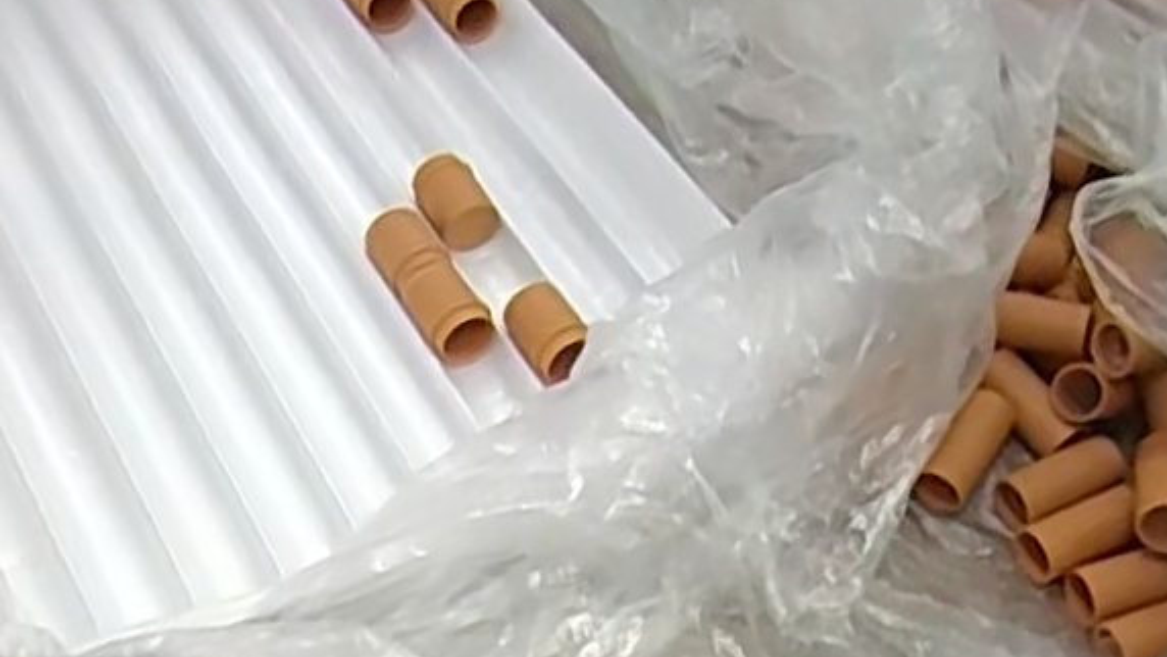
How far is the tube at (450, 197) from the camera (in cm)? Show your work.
Opposite edges: (427, 158), (481, 247)
Actual size ≈ 4.3 cm
Apparent size = sqrt((481 - 427)^2 + (247 - 158)^2) = 104 px
Focal length ≈ 1380 px
Distance = focal length * actual size / apparent size = 1380 * 4.3 / 104 = 57.1 cm
